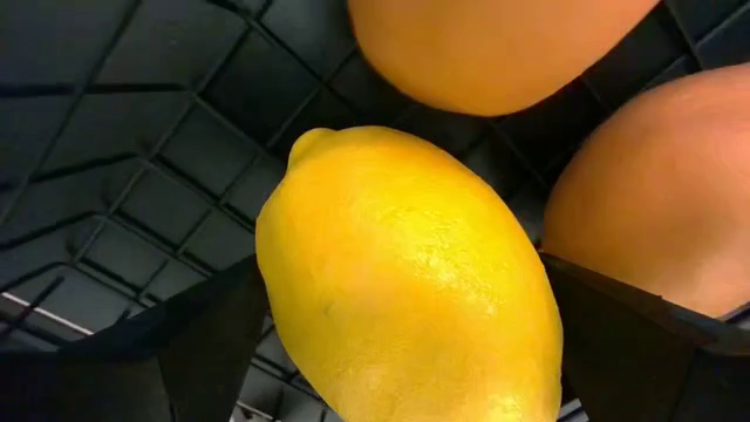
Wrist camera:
Current distance from fingertips to the lemon at (403, 281)?
[A] 0.02 m
[B] 0.04 m
-> [B]
